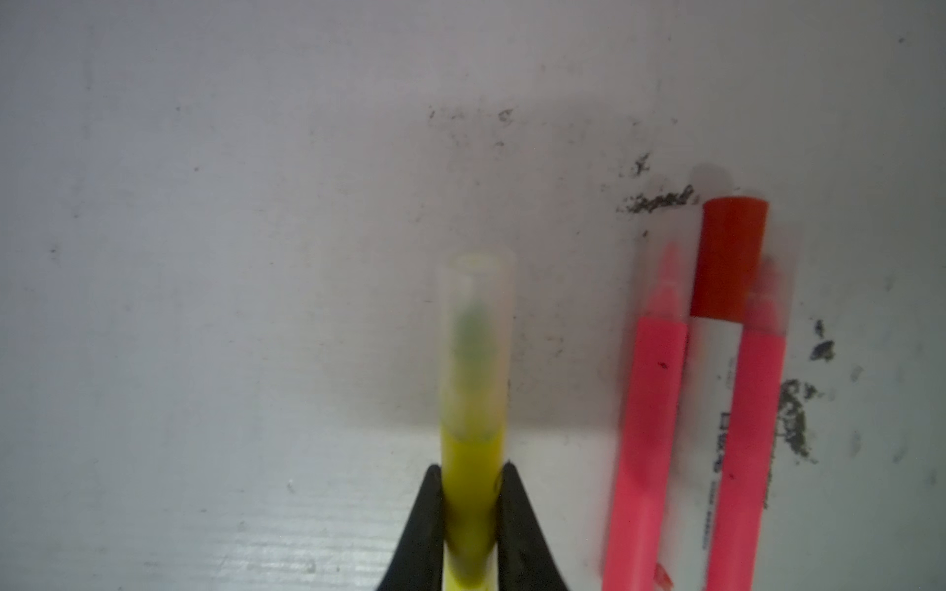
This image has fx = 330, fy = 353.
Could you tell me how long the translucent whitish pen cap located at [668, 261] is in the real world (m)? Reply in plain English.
The estimated length of the translucent whitish pen cap located at [668, 261] is 0.038 m.
